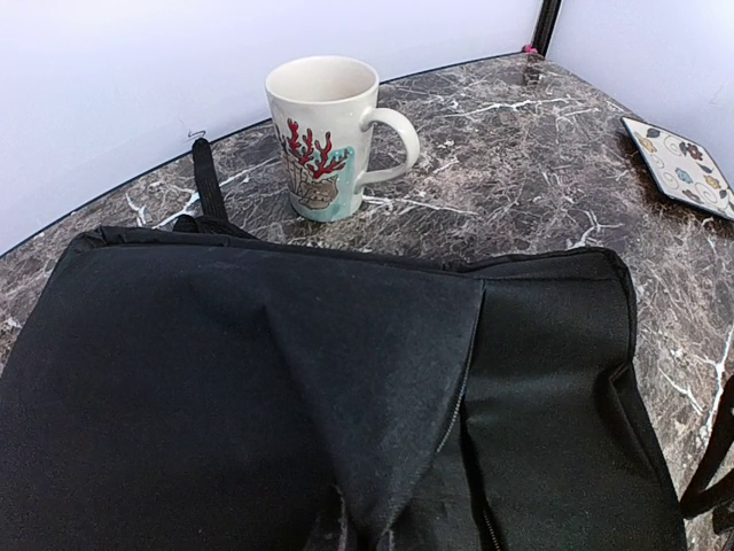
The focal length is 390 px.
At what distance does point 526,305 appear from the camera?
18.5 cm

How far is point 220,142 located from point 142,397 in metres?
0.385

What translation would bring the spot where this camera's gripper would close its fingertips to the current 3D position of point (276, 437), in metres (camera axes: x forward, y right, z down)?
(0.055, -0.035, 0.011)

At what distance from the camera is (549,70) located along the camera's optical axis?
0.647m

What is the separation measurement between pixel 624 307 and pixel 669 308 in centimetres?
22.8

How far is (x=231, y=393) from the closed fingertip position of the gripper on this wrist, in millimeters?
90

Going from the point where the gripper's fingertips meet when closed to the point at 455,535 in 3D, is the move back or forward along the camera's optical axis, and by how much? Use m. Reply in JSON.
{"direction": "forward", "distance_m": 0.036}

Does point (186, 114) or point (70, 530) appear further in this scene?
point (186, 114)

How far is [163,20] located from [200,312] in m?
0.363

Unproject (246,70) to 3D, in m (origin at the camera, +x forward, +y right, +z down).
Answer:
(0.444, -0.142, -0.264)

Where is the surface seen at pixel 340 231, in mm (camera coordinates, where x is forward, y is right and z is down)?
(376, -16, -44)

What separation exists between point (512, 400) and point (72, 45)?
0.498 meters

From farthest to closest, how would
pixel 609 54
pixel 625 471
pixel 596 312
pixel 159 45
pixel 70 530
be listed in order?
1. pixel 609 54
2. pixel 159 45
3. pixel 596 312
4. pixel 625 471
5. pixel 70 530

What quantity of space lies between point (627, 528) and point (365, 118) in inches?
12.23

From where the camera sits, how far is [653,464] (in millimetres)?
147

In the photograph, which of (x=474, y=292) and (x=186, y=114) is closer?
(x=474, y=292)

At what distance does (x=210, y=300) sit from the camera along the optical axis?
0.185 m

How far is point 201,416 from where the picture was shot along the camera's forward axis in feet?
0.511

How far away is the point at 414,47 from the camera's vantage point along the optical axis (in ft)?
1.885

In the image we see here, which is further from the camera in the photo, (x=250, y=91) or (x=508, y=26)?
(x=508, y=26)

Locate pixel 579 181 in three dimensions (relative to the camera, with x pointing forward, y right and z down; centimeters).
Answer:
(43.8, 28.4, -12.1)

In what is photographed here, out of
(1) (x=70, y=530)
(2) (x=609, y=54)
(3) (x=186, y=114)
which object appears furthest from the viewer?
(2) (x=609, y=54)

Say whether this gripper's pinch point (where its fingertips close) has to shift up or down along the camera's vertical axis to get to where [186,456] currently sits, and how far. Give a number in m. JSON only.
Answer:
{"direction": "down", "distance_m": 0.021}

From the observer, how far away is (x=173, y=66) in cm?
38.1

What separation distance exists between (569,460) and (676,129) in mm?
784

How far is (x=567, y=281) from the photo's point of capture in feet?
0.632

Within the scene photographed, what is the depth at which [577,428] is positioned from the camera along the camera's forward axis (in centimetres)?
17.3
